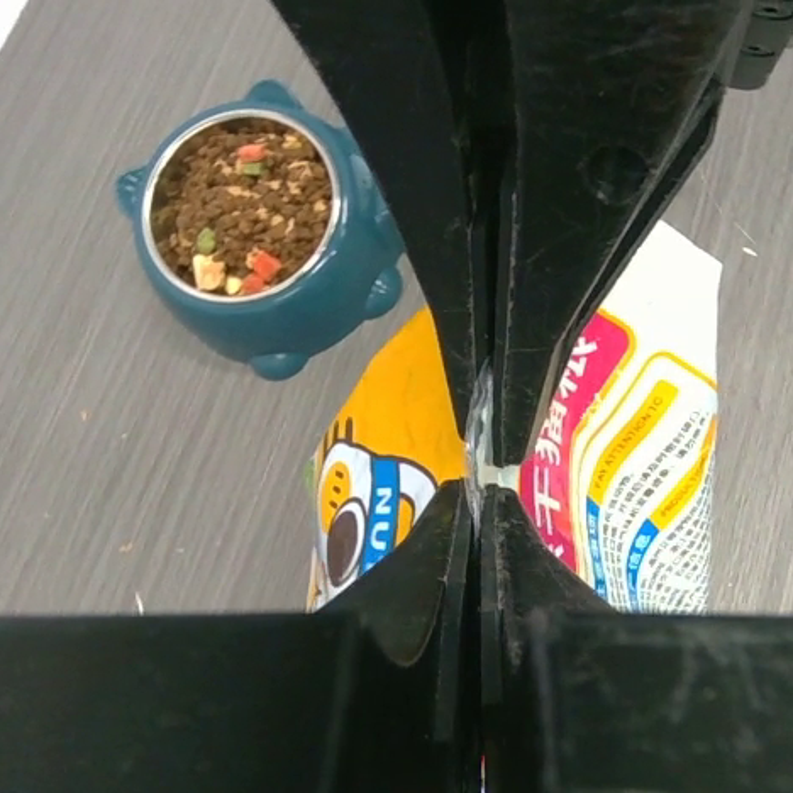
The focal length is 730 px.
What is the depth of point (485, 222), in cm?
10.8
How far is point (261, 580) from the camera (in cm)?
42.8
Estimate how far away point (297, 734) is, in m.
0.031
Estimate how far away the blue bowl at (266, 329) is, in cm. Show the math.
True size ≈ 15.8 cm
Opposite edges: (190, 119), (339, 341)
Size in the image = √((339 − 190)² + (341 − 119)²) = 267 px
Depth = focal length × true size ÷ size in the image = 730 × 15.8 ÷ 267 = 43.2 cm
